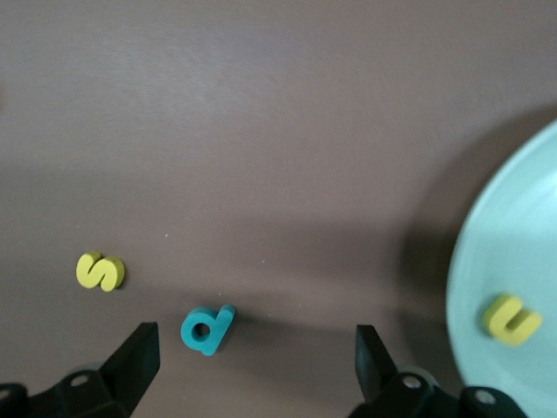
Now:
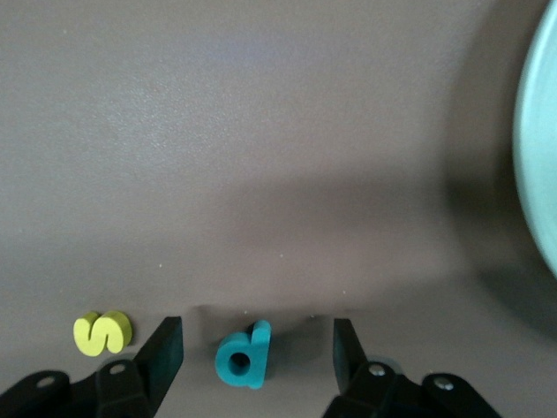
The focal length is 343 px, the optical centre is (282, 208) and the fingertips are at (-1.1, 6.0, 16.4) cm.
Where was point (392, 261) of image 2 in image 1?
[344, 293]
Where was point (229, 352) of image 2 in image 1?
[196, 320]
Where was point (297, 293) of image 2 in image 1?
[264, 293]
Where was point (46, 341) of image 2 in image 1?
[50, 263]
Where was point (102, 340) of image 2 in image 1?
[99, 277]
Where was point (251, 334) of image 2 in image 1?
[218, 312]
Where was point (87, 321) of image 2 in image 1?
[92, 258]
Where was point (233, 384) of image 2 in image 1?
[190, 347]
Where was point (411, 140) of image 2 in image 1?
[390, 211]
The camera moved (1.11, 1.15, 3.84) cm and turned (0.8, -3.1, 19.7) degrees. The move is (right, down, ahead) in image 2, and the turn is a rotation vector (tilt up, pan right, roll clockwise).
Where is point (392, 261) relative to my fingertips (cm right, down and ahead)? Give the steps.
In image 1: (344, 293)
Lens distortion: small
Corrected for the turn = (344, 293) rotated by (-0.8, 3.1, -19.7) degrees = (390, 270)
Parallax in y = 270 - 261 = 9 px, too small to triangulate
Depth ≈ 15.6 cm
Right of the camera = (x - centre x) · depth / focal length = (392 - 282) · 15.6 / 343 = 5.0 cm
Down from the camera = (y - centre y) · depth / focal length = (261 - 208) · 15.6 / 343 = 2.4 cm
Offset = (right, down, depth) - fingertips = (5.0, 2.4, 15.6) - (-1.1, 6.0, 16.4) = (6.1, -3.6, -0.8) cm
Would the fingertips close on that exact spot? no
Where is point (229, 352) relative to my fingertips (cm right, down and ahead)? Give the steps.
In image 1: (196, 320)
Lens distortion: small
Corrected for the turn = (196, 320) rotated by (-0.8, 3.1, -19.7) degrees = (258, 343)
Parallax in x = 258 - 229 = 29 px
Pixels from centre = 258 - 282 = -24 px
Depth = (focal length · move right - pixels from centre · move ahead) / parallax = (343 · 1.11 - (-24) · 3.84) / 29 = (380.73 - (-92.16)) / 29 = 472.89 / 29 = 16.3 cm
Right of the camera = (x - centre x) · depth / focal length = (229 - 282) · 16.3 / 343 = -2.5 cm
Down from the camera = (y - centre y) · depth / focal length = (352 - 208) · 16.3 / 343 = 6.8 cm
Offset = (right, down, depth) - fingertips = (-2.5, 6.8, 16.3) - (-1.1, 6.0, 16.4) = (-1.4, 0.8, -0.1) cm
Would the fingertips close on that exact spot? yes
